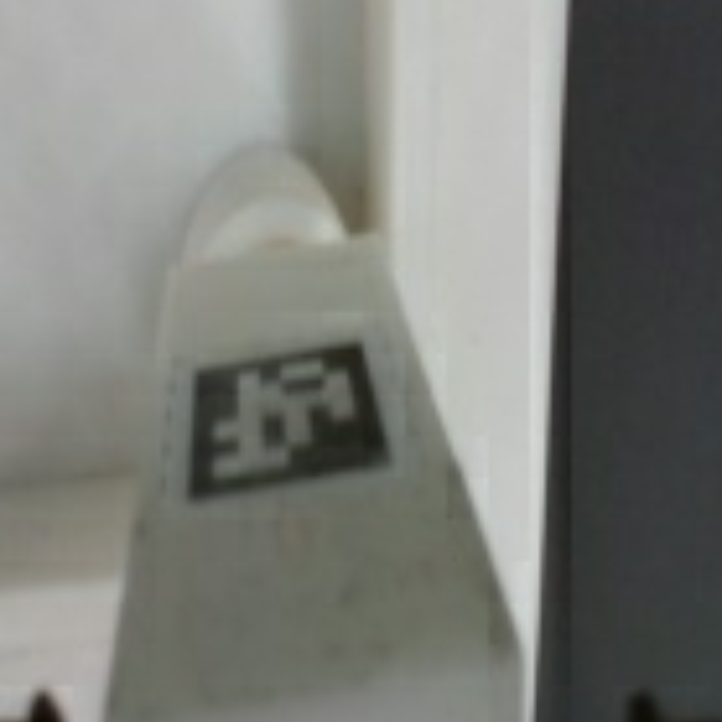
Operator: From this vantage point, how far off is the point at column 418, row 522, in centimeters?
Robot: 7.3
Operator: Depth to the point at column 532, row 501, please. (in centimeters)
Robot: 14.5
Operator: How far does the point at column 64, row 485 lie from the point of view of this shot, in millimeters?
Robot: 154
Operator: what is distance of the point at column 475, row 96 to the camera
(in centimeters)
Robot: 13.0
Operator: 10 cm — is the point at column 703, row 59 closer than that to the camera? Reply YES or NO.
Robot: NO.
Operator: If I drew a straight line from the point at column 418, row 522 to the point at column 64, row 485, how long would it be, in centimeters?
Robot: 10.2
